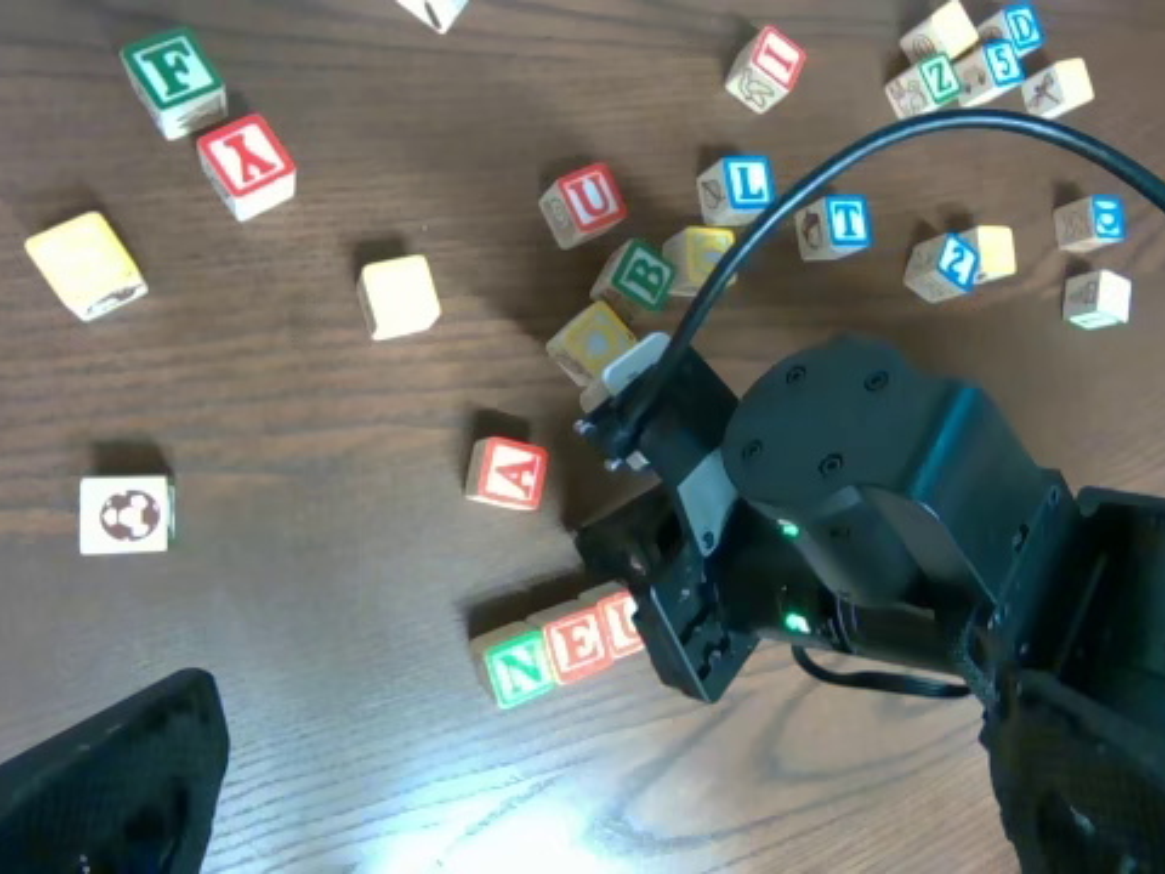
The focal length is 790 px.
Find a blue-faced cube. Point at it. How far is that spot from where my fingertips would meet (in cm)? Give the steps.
Where the fingertips would meet: at (592, 717), depth ≈ 9.5 cm
Blue-faced cube: at (833, 229), depth ≈ 45.9 cm
Forward = object depth - fingertip depth = 45.9 - 9.5 = 36.4 cm
Right of the fingertips ≈ 13.7 cm
Down from the fingertips ≈ -15.6 cm
Straight-line distance = √(forward² + right² + down²) = √(36.4² + 13.7² + (-15.6)²) = 41.9 cm
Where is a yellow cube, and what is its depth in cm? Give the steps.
Position in the image: (590, 341)
Opposite edges: (564, 367), (620, 318)
Span in pixels = √((620 - 564)² + (367 - 318)²) = 74 px
Real span ≈ 3.8 cm
Distance from the camera = focal length × real span / span in pixels = 790 × 3.8 / 74 = 40.6 cm
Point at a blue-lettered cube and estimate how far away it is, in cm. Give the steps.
Position in the image: (736, 193)
Opposite edges: (699, 196), (773, 185)
Span in pixels = √((773 - 699)² + (196 - 185)²) = 75 px
Real span ≈ 4.2 cm
Distance from the camera = focal length × real span / span in pixels = 790 × 4.2 / 75 = 44.2 cm
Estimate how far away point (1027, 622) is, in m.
0.22
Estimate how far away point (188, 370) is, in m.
0.35
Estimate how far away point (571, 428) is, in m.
0.42
